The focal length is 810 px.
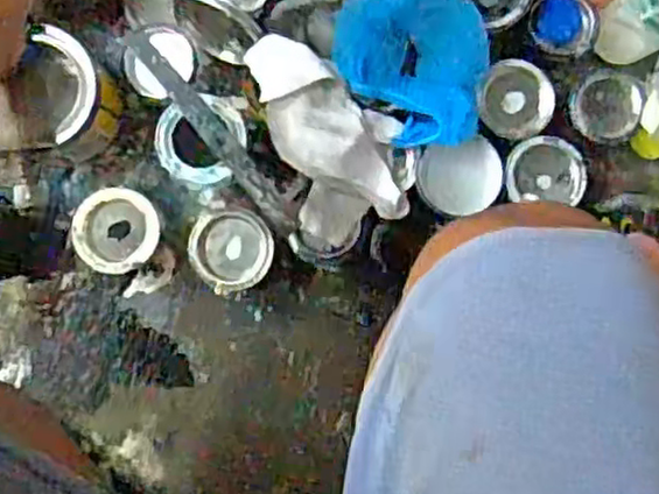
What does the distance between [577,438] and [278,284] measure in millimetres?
467

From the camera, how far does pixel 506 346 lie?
1.160ft

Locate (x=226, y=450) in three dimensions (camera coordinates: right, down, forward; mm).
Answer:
(-96, 187, 789)

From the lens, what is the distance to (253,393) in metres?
0.792

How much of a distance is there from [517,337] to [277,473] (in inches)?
19.25

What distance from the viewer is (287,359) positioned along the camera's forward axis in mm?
793

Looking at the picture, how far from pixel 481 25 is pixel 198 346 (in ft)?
1.307

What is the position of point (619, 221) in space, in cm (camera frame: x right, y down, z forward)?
(24.2, -2.3, 67.4)

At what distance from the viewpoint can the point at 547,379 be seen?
1.139ft

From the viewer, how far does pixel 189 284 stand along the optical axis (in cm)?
79.2

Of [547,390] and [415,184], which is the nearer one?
[547,390]

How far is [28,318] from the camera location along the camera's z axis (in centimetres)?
78.7

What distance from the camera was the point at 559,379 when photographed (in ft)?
1.135

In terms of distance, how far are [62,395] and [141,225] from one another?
0.621 ft

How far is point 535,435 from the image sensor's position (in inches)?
13.80

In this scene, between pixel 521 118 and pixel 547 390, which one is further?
pixel 521 118

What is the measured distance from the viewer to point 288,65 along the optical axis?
0.697 metres

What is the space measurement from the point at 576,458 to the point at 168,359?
1.692 ft

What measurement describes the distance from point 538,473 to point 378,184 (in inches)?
15.45

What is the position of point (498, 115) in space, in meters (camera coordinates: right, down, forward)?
(0.158, -0.124, 0.745)
